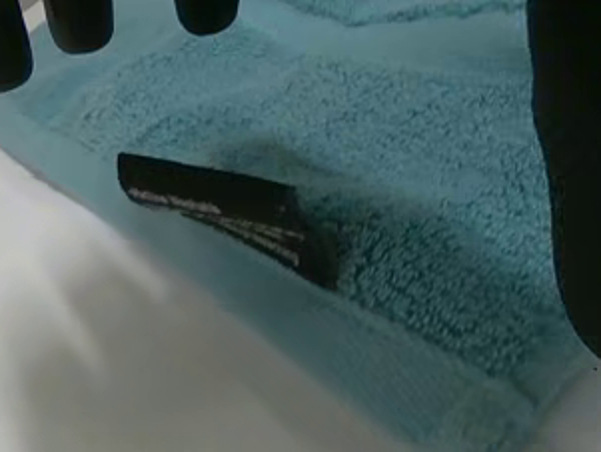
How much farther than the point at 412,389 is the point at 100,295 from the camera (millimetres)? Roughly is fine. Reply in plain English.
Answer: 74 mm, approximately.
distance from camera to the point at 458,247 (millimetres)? Roughly is fine. Reply in plain English.
Answer: Estimated at 155 mm.
From where this photo was taken, how far away is the point at 558,407 (millimetres)? Roughly is fine. Reply in plain English.
Answer: 122 mm from the camera.
Find the distance between the point at 466,343 and the camera. (Unit: millimetres) Roughly is fine. Reply in plain English.
Answer: 138 mm or so.
What's the distance from my viewpoint to the point at 356,413 (millimetres)? Roughly is fine. Reply in plain English.
Answer: Roughly 138 mm.
how far away is the point at 558,407 from the point at 412,389
(Unit: millimetres) Roughly is fine. Reply in plain English.
Answer: Just about 24 mm.
I'd like the distance from the camera to the point at 414,421. (Unit: millimetres) Roughly is fine. Reply in plain English.
Answer: The depth is 131 mm.
Please estimate how far the point at 458,247 lies from the point at 100,295. (Unit: millimetres) Roughly is fine. Reply in plain English.
Answer: It's about 101 mm.
